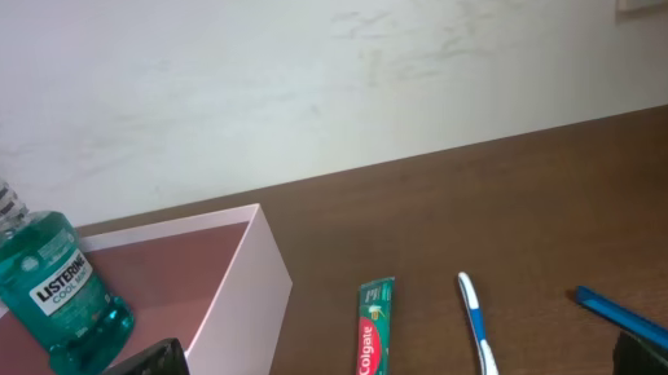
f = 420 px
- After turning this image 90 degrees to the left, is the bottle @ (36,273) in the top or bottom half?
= bottom
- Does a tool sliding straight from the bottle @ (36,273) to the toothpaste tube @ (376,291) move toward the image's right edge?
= yes
